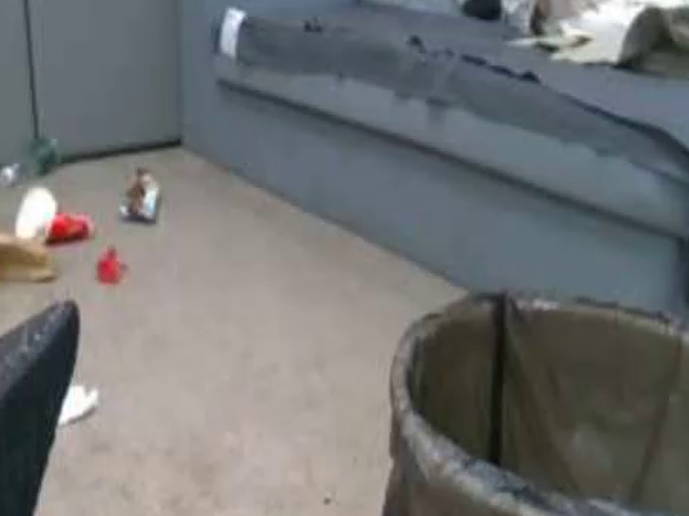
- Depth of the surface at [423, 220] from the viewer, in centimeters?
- 134.0 centimeters, roughly.
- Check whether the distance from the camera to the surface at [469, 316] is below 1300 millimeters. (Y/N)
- Y
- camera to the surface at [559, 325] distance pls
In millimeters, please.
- Estimated at 543 millimeters.
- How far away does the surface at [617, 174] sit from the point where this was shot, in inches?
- Looks like 40.7 inches.
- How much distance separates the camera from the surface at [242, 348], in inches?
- About 41.8 inches from the camera.
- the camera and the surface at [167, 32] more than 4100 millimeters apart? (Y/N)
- N
